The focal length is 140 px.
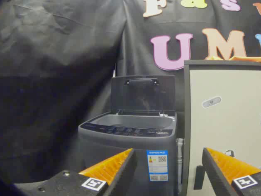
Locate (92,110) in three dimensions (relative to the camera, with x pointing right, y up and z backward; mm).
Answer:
(-241, -85, -822)

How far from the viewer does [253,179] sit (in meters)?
0.04

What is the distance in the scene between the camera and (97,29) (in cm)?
75.1

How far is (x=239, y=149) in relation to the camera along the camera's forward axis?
0.915 feet

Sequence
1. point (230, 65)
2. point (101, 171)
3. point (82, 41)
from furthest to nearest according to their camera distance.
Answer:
point (82, 41) → point (230, 65) → point (101, 171)

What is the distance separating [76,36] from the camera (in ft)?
2.05

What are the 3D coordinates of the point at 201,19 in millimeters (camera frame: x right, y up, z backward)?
(466, 674, -731)

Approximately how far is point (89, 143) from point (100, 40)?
66.3cm

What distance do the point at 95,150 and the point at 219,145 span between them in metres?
0.41

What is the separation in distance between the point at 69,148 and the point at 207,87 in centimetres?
74.8

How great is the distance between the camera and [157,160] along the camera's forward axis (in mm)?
380

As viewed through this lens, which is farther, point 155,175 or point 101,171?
point 155,175

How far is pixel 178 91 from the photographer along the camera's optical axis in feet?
2.79

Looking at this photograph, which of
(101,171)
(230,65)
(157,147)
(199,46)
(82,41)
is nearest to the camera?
(101,171)

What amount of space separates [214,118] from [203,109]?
0.143 ft

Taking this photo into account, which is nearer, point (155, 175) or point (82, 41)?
point (155, 175)

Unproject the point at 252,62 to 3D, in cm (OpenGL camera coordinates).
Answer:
(33.5, 11.8, -25.5)

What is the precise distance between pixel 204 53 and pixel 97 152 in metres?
0.87

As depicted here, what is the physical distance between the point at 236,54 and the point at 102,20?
955 mm

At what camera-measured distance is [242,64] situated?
27.0cm

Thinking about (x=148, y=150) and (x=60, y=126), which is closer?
(x=148, y=150)

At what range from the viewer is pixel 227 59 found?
0.68m

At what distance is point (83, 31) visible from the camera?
2.192ft
